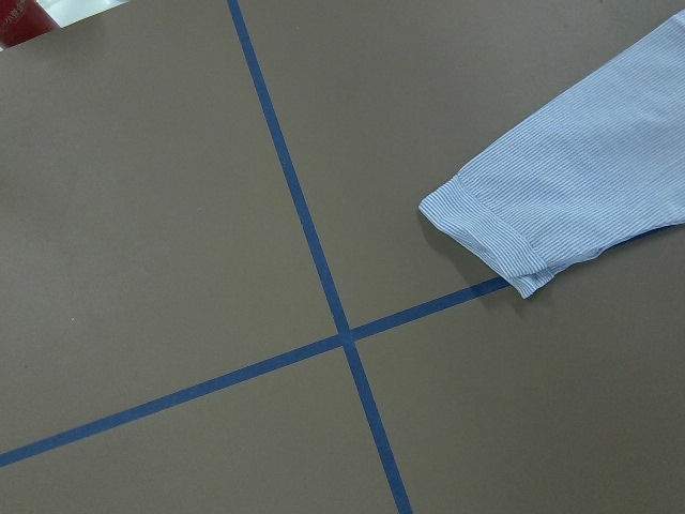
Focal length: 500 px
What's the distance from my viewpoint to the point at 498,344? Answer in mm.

391

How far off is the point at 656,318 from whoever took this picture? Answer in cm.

38.3

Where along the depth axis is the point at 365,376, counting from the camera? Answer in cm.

39.6

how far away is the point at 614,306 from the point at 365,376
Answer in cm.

20.2

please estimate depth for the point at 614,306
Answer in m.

0.388

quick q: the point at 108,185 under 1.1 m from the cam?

Yes.

